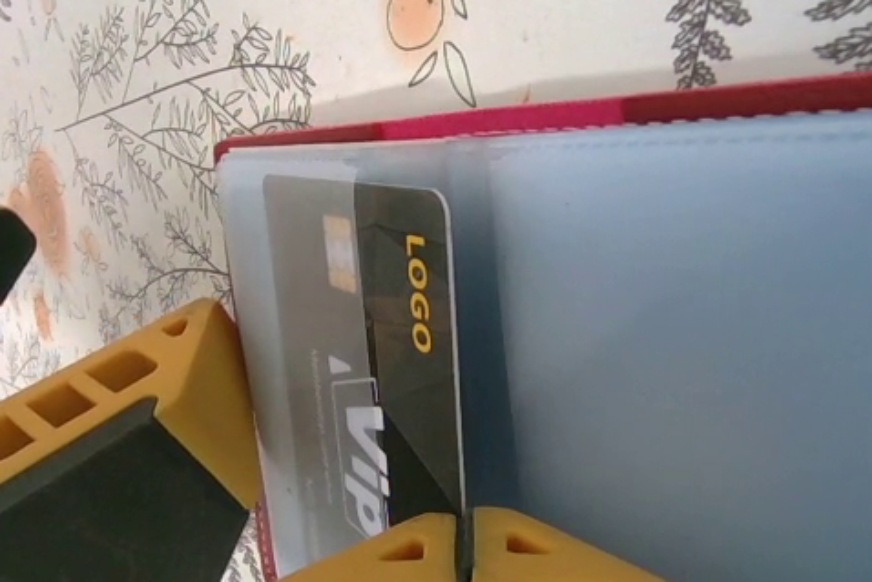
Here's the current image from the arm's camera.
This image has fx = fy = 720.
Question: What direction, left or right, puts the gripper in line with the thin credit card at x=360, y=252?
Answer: Left

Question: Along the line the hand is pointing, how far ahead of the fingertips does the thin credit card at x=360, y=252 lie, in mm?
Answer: Approximately 30 mm

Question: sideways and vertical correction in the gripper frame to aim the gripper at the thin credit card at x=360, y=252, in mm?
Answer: Left: 16 mm, up: 29 mm

